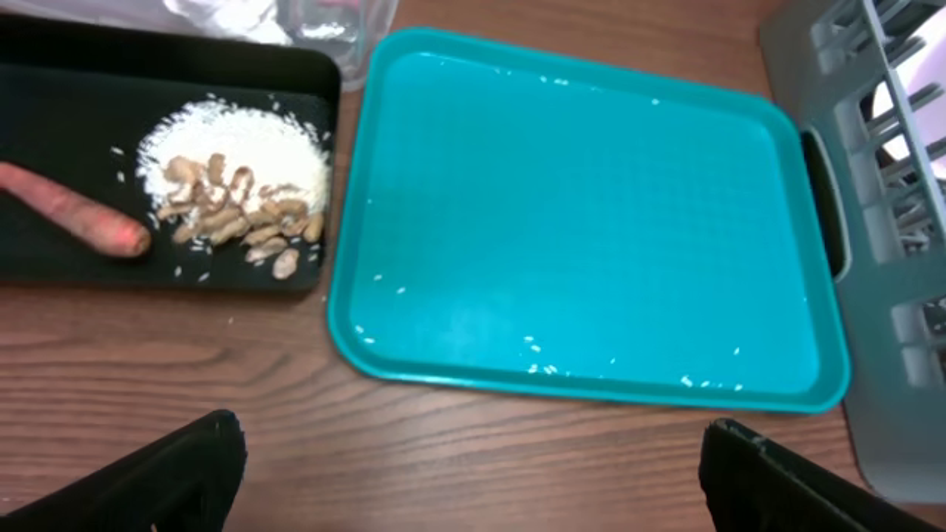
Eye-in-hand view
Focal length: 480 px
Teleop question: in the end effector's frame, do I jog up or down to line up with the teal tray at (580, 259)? Move the gripper down.
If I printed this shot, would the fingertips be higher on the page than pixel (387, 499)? Yes.
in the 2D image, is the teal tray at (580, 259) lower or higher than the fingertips The teal tray at (580, 259) is higher in the 2D image.
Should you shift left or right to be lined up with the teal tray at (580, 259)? The answer is right.
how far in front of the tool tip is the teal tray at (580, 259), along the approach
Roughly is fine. Something like 28 centimeters.
